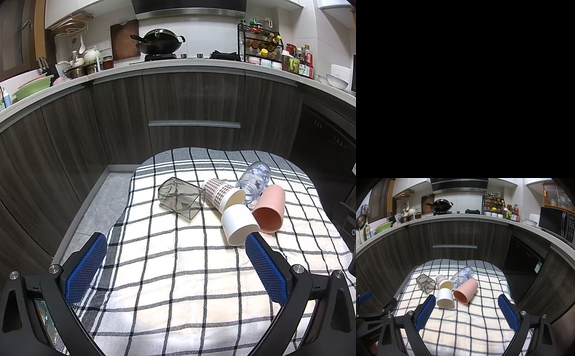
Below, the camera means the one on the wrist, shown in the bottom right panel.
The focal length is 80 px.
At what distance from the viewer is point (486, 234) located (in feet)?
2.938

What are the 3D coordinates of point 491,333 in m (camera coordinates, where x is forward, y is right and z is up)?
(0.236, 0.089, -0.220)

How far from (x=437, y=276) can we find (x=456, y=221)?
2.353 ft

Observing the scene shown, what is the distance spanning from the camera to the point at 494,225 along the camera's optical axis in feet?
2.669

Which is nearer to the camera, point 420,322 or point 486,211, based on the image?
point 420,322

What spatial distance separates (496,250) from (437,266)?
772 millimetres

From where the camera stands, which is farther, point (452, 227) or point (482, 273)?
point (452, 227)

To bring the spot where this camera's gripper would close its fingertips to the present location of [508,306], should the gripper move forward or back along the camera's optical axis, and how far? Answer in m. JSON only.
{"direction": "back", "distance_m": 0.050}

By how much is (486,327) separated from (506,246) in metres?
0.978

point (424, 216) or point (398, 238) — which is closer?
point (398, 238)

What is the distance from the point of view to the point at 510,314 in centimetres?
7.2

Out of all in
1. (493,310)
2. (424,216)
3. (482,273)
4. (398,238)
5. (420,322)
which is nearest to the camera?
(420,322)

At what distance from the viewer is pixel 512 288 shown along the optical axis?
0.807 m

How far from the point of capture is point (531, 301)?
0.456 m

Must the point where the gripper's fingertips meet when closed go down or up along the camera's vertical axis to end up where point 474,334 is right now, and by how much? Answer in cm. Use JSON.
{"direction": "down", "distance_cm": 18.1}

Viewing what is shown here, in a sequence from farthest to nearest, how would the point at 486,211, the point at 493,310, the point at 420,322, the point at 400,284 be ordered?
the point at 486,211 → the point at 400,284 → the point at 493,310 → the point at 420,322

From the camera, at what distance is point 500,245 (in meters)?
0.964

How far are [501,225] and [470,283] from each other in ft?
2.724

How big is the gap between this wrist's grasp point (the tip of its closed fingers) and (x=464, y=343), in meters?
0.214

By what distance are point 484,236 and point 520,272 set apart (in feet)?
1.876

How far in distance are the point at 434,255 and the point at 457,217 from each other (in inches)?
23.60

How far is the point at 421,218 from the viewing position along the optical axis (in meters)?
0.752

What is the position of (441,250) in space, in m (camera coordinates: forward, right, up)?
(1.058, -0.344, 0.284)

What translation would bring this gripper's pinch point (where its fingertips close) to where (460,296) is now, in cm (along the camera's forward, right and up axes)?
(21.8, -3.0, -6.5)

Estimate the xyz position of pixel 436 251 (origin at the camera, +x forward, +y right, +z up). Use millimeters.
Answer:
(1066, -422, 281)

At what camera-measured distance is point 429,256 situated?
1.121 m

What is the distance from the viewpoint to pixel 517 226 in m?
0.661
